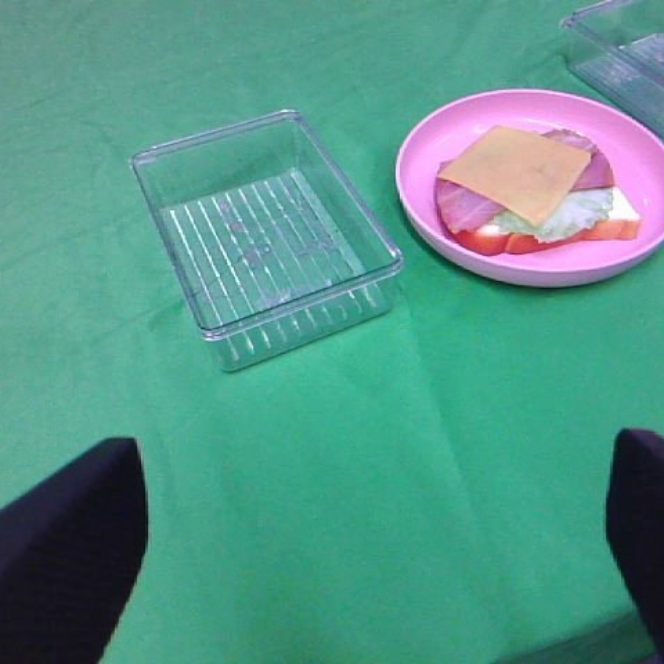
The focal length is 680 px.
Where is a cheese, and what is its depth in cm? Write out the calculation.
Position in the image: (520, 169)
Opposite edges: (474, 144), (567, 192)
Apparent span = sqrt((567 - 474)**2 + (192 - 144)**2) = 105 px
True span ~ 8.3 cm
Depth = focal length * true span / apparent span = 680 * 8.3 / 105 = 53.8 cm
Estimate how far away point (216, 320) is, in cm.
46.0
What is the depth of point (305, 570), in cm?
35.2
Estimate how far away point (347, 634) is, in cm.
33.2
